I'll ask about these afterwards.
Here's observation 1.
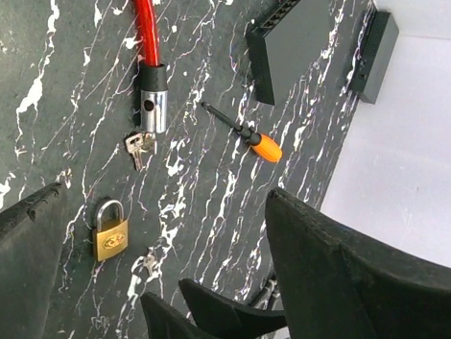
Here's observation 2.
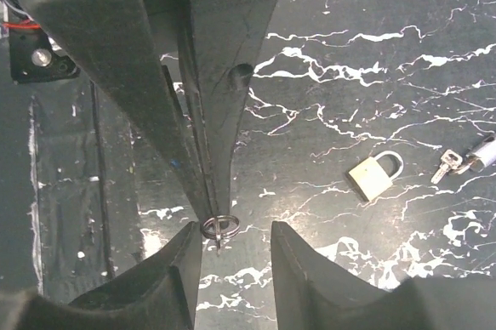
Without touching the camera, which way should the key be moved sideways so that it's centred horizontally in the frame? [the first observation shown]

right

